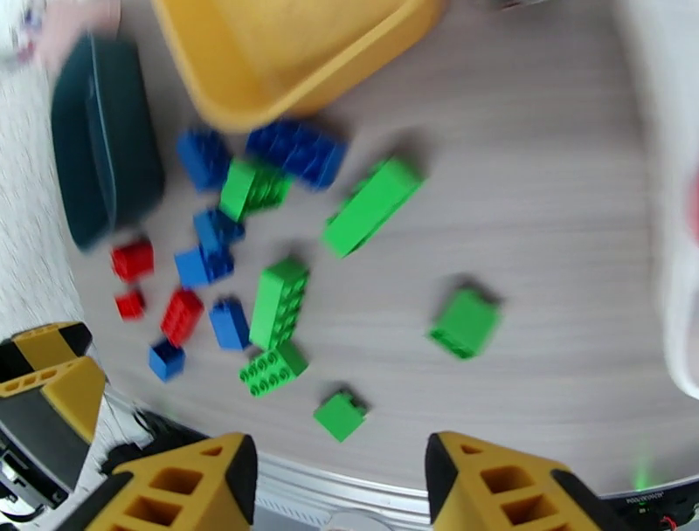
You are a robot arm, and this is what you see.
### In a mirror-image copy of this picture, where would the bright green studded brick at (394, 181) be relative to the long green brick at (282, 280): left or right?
Left.

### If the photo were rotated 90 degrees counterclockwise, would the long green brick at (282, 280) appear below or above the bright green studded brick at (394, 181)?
Below.

